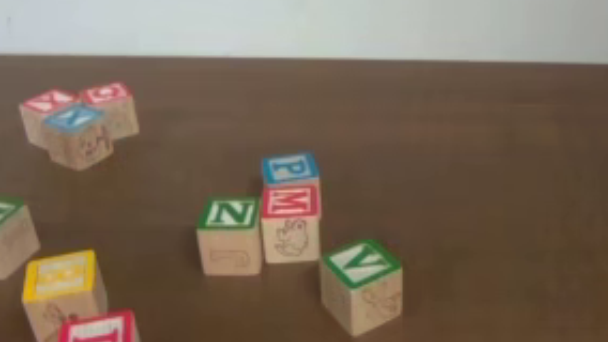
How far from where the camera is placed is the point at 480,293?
14.01 inches

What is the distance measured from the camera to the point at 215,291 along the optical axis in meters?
0.373

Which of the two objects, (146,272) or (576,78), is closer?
(146,272)

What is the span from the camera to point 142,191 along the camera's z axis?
1.509 ft

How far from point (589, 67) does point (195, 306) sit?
41.3 cm

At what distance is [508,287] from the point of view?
357 mm

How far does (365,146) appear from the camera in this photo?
0.492 m

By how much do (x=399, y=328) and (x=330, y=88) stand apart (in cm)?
27.7

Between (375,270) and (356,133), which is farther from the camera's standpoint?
(356,133)

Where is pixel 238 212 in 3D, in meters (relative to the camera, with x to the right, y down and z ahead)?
(-0.033, 0.022, 0.377)

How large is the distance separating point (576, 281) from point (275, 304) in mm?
159

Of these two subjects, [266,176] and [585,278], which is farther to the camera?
[266,176]

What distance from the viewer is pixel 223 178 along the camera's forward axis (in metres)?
0.466

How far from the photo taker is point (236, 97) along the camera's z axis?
57.1cm

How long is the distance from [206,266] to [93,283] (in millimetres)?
63

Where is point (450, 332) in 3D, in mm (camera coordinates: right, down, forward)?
(72, 78, 334)

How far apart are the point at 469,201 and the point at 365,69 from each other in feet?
0.704

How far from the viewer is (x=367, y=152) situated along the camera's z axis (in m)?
0.486

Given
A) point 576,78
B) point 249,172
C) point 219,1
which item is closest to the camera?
point 249,172

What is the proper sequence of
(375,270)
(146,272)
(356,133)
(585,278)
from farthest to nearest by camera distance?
1. (356,133)
2. (146,272)
3. (585,278)
4. (375,270)

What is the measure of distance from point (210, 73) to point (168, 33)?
0.063 meters

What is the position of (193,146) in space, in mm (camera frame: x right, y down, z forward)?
(-76, -18, 505)

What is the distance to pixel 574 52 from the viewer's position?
0.589 meters
